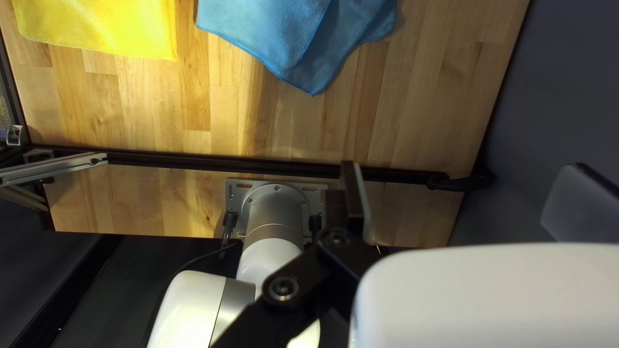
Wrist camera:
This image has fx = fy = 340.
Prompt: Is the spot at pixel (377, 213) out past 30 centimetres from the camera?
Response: yes

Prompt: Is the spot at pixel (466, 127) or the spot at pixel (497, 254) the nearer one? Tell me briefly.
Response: Looks like the spot at pixel (497, 254).

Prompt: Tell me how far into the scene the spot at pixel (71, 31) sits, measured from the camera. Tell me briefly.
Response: Roughly 49 centimetres from the viewpoint.

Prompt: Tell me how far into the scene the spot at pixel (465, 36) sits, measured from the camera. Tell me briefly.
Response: The depth is 53 centimetres.

